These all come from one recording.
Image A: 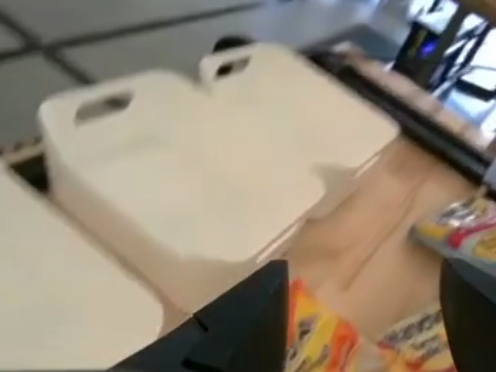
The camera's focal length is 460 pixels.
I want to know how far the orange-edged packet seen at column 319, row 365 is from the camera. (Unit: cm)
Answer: approx. 29.8 cm
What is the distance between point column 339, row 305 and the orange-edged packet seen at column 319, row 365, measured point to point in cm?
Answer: approx. 11.2 cm
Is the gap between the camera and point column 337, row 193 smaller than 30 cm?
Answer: no
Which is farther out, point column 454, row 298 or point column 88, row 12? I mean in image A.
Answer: point column 88, row 12
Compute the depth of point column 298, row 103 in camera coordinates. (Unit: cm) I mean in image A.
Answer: approx. 50.7 cm
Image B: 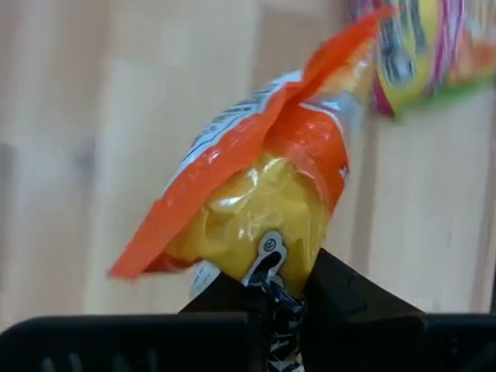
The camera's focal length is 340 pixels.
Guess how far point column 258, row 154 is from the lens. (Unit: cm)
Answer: approx. 7.5 cm
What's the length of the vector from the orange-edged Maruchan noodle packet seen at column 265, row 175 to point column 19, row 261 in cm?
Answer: approx. 17.9 cm
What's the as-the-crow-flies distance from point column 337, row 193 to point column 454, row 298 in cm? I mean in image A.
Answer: approx. 36.2 cm
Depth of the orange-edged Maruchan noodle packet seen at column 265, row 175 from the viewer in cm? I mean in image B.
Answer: approx. 7.4 cm
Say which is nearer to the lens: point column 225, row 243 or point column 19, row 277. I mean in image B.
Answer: point column 225, row 243
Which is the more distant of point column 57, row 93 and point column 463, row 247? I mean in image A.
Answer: point column 57, row 93
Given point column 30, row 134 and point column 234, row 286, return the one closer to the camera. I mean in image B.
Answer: point column 234, row 286
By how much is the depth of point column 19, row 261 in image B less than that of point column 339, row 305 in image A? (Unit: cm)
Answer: 21.8 cm
